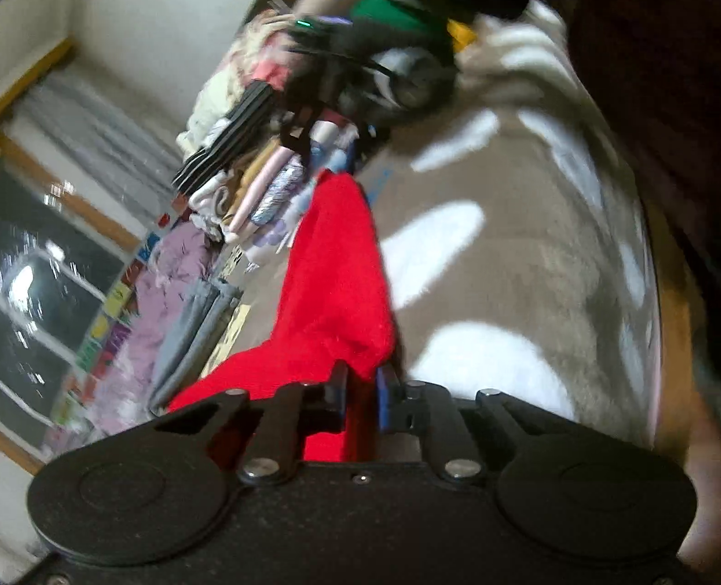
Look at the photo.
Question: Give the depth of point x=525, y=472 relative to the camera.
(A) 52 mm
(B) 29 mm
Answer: (A)

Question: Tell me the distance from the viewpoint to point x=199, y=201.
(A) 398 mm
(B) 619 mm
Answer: (A)

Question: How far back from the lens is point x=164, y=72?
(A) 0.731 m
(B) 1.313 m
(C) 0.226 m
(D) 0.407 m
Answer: (B)

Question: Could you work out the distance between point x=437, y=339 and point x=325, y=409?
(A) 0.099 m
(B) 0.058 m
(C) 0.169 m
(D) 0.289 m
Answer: (B)

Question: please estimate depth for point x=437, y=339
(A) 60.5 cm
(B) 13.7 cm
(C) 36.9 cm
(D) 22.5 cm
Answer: (B)

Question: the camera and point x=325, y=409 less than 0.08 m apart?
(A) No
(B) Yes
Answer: (A)

